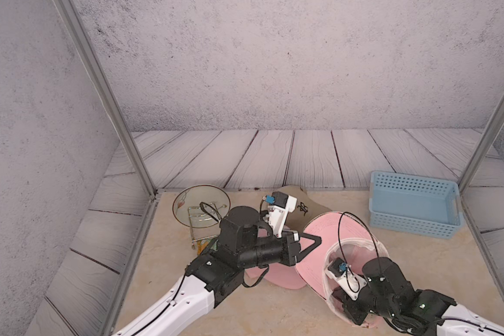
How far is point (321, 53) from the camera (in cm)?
90.0
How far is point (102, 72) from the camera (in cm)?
91.8
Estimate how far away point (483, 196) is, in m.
1.137
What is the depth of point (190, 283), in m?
0.531
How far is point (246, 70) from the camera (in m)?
0.935
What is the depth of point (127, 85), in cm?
95.5
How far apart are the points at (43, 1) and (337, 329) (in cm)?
106.1
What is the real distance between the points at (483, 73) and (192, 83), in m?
0.843
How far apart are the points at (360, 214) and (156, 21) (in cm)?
83.4
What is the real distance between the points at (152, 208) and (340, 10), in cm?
89.1
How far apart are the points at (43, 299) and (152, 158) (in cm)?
58.4
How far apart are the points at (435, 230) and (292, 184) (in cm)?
53.0
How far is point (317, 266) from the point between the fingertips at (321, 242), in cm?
5.2
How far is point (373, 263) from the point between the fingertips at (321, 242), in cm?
12.2
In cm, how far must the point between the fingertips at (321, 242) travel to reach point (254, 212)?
18.5
